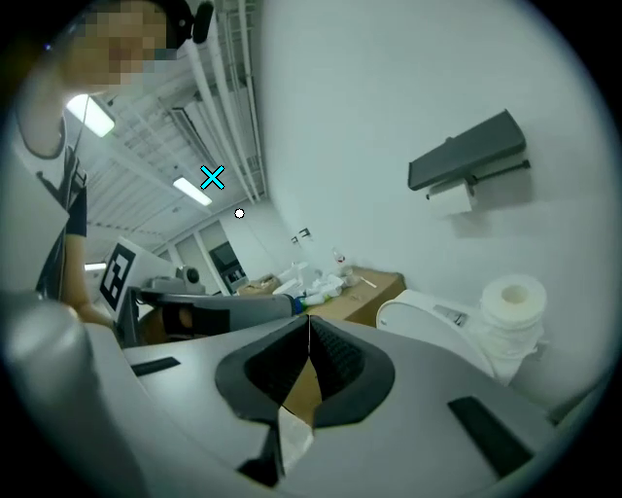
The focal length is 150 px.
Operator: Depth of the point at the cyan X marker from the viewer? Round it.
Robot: 2.5 m.
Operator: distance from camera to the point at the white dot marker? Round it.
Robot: 4.0 m.
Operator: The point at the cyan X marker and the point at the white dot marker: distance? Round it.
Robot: 1.5 m.
